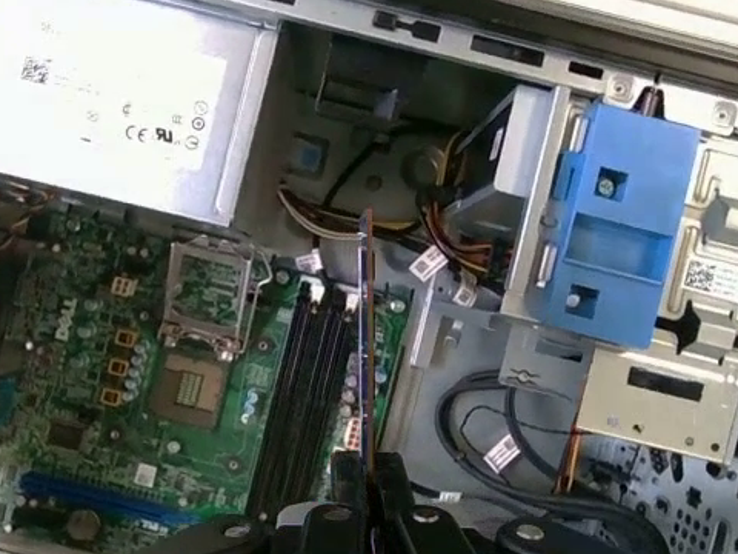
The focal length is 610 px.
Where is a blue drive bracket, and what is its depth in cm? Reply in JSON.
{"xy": [620, 188], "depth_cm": 21.8}
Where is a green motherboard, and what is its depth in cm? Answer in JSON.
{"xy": [125, 419], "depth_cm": 37.1}
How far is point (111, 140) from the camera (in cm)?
22.8
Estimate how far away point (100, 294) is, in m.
0.367
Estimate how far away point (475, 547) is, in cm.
10.8
